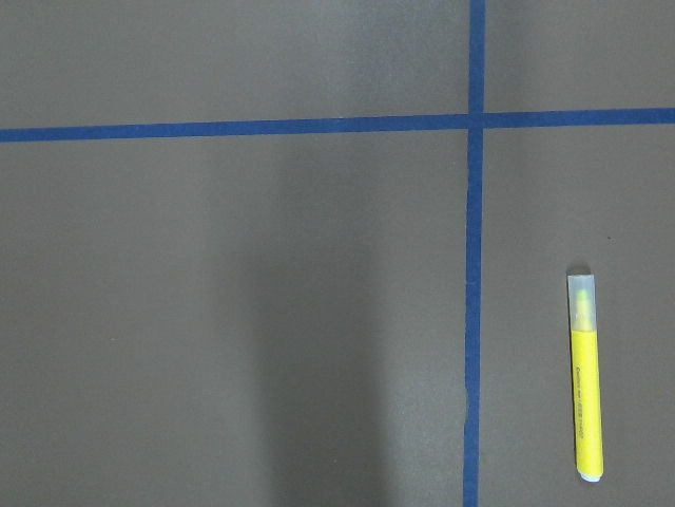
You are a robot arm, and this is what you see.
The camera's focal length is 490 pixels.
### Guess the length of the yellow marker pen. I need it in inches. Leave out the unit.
5.4

